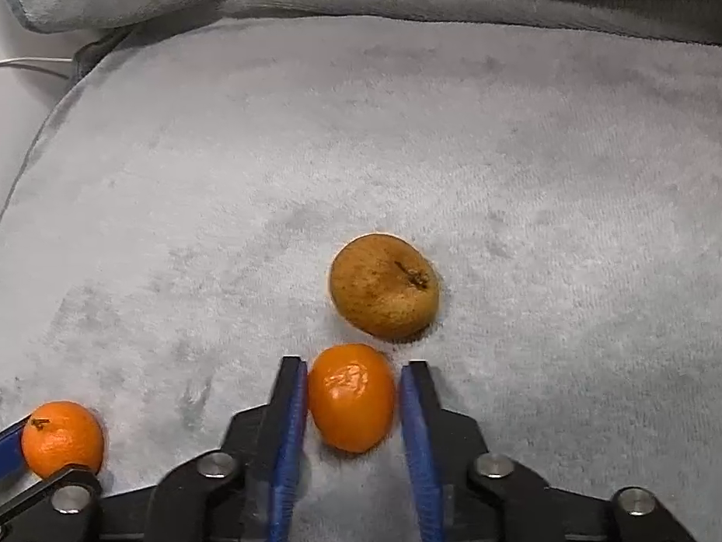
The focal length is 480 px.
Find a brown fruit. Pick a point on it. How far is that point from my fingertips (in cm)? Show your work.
Where the fingertips would meet: at (352, 385), depth ≈ 12.9 cm
Brown fruit: at (385, 286), depth ≈ 11.7 cm
Ahead = object depth − fingertip depth = 11.7 − 12.9 = -1.2 cm
Right of the fingertips ≈ 0.8 cm
Down from the fingertips ≈ -2.8 cm
Straight-line distance = √(ahead² + right² + down²) = √((-1.2)² + 0.8² + (-2.8)²) = 3.1 cm
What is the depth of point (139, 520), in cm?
6.6
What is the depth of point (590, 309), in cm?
11.1
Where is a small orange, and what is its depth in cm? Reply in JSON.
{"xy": [61, 434], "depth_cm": 15.3}
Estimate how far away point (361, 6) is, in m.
0.197
